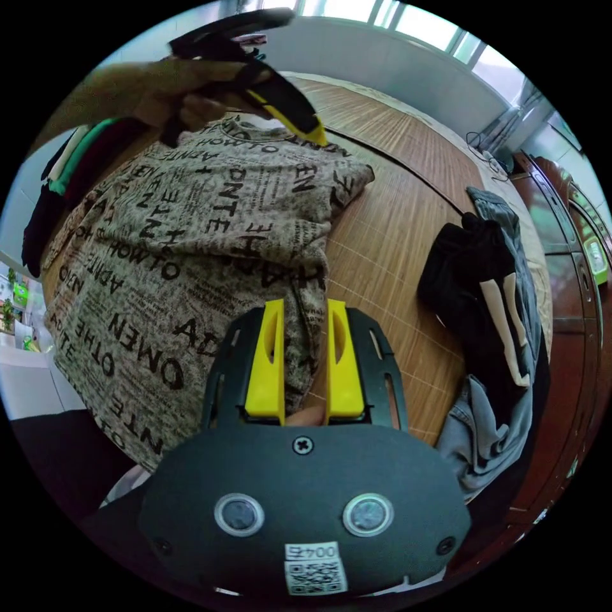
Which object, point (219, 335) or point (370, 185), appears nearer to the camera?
point (219, 335)

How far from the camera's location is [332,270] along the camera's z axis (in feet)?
0.784

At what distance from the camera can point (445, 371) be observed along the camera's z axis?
0.239m

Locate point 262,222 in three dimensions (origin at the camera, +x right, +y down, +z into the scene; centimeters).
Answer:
(-6.3, -12.4, 22.8)

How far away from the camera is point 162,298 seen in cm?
19.8

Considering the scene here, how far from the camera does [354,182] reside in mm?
251

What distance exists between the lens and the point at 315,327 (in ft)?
0.662

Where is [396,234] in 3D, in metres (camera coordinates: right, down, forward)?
(0.151, -0.130, 0.266)

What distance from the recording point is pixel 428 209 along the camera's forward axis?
294 mm

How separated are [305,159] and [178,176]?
0.814ft

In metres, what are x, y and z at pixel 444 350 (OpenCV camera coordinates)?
(0.229, 0.066, 0.244)

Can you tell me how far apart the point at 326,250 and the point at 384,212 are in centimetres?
14.4

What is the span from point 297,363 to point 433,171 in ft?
1.967

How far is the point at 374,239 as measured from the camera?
25.8 centimetres

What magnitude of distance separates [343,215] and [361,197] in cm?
6.3

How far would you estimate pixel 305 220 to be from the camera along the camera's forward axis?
229mm

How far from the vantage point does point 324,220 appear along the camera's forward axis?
229 mm

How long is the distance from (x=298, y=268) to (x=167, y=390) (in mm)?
235

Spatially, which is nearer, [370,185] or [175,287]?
[175,287]

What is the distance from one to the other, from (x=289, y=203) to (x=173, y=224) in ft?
0.605
